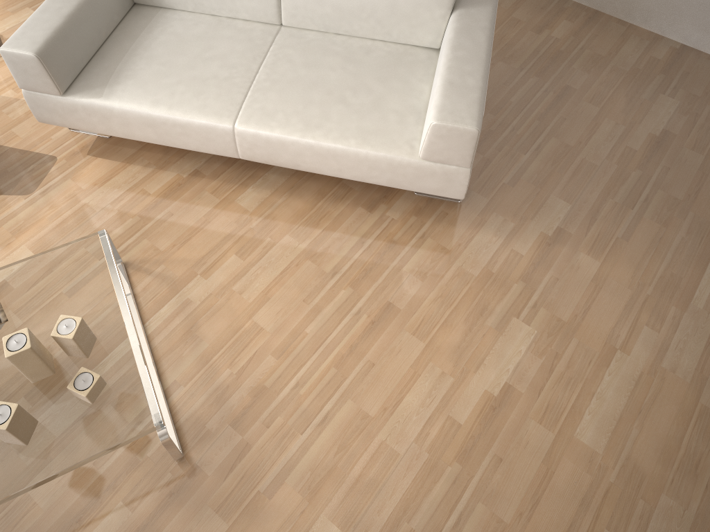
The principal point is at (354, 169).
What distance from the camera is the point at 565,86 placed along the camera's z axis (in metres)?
2.98

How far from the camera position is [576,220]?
246 centimetres

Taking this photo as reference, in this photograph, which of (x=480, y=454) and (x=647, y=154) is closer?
(x=480, y=454)

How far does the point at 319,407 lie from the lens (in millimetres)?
1961

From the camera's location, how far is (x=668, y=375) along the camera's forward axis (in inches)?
80.6

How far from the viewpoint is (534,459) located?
1.87 metres

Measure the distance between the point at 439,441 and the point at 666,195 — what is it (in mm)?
1432

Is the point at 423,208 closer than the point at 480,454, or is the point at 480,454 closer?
the point at 480,454

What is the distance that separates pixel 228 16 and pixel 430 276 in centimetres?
140

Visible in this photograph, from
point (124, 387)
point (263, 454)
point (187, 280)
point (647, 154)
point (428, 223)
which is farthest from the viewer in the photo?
point (647, 154)

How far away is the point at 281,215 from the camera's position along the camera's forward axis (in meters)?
2.46

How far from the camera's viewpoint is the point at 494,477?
1.84 metres

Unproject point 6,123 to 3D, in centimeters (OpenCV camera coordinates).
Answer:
(-159, -21, 277)

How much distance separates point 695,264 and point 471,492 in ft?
4.08

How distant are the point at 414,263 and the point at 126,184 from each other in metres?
1.24

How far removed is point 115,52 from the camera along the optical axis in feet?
8.16

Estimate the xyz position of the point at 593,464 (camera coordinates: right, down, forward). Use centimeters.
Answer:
(73, 91, 186)

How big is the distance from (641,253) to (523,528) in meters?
1.12

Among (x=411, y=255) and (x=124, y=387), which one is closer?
(x=124, y=387)

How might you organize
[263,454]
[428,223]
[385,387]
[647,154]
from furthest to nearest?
[647,154]
[428,223]
[385,387]
[263,454]

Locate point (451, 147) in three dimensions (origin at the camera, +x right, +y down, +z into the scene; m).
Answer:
(0.33, -0.07, 2.06)

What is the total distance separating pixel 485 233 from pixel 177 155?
1.35 m

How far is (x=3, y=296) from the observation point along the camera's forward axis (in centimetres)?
193
